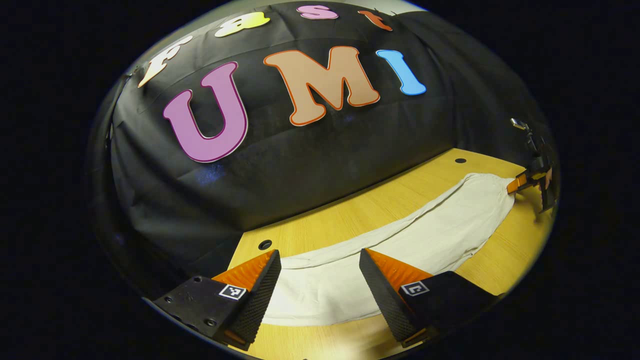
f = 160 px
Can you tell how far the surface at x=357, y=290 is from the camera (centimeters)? The surface at x=357, y=290 sits about 21.6 cm away.
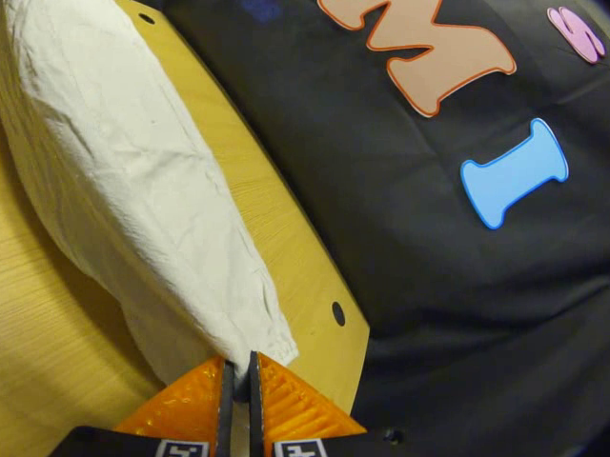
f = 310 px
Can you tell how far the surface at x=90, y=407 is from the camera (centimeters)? The surface at x=90, y=407 sits about 10.8 cm away.
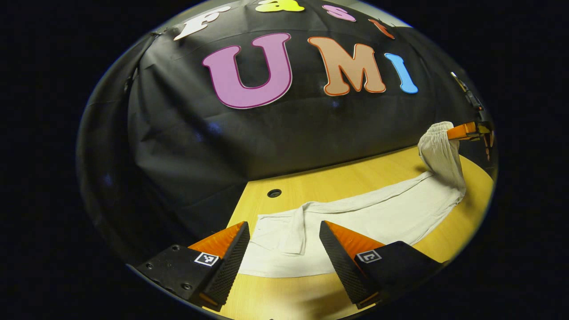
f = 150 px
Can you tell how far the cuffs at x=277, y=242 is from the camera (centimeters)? The cuffs at x=277, y=242 sits about 26.9 cm away.
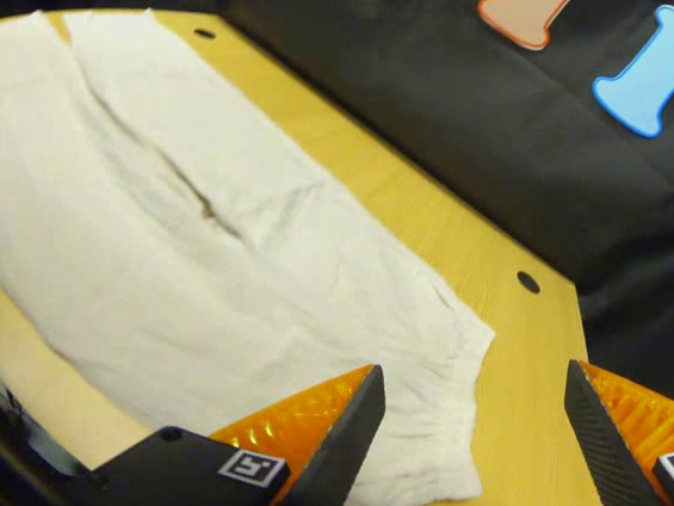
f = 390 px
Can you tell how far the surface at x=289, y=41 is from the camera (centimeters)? The surface at x=289, y=41 sits about 74.7 cm away.
